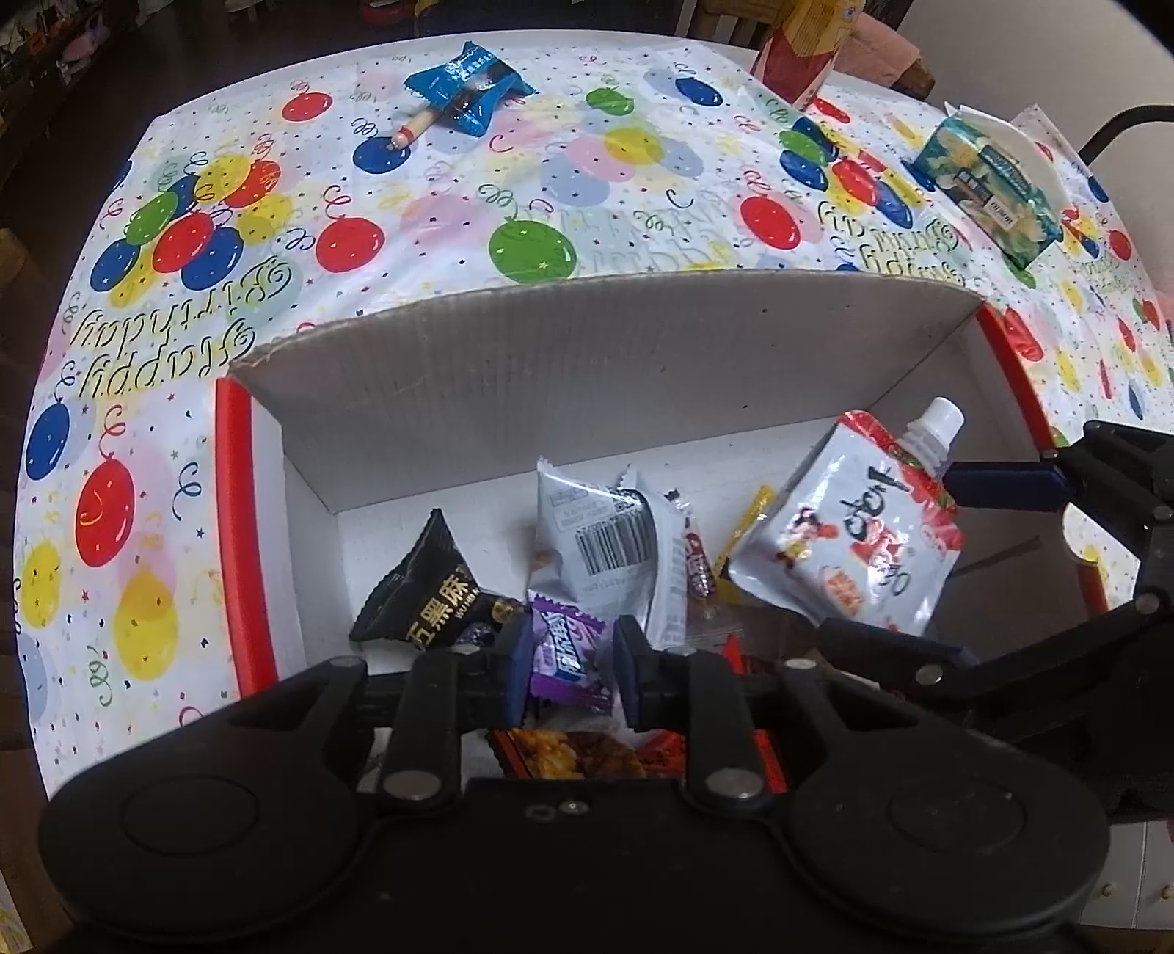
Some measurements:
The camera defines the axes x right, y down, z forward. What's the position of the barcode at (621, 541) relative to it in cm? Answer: (1.6, 1.5, 18.8)
